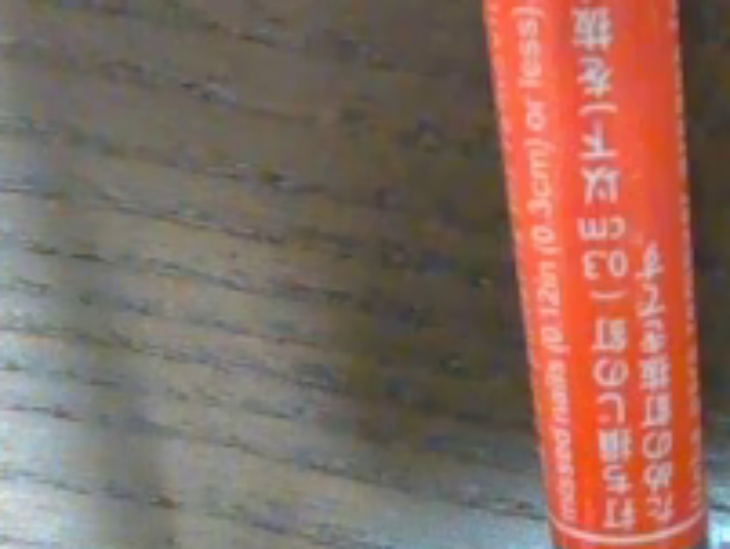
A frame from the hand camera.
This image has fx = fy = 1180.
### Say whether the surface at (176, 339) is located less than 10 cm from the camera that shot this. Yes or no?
yes

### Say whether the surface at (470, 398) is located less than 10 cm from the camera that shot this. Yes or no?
yes

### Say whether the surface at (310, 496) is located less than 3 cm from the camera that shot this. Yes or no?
no

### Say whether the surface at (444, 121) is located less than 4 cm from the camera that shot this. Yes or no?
no

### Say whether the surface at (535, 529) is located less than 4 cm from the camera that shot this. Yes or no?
no

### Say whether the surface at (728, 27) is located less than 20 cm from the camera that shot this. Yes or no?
yes

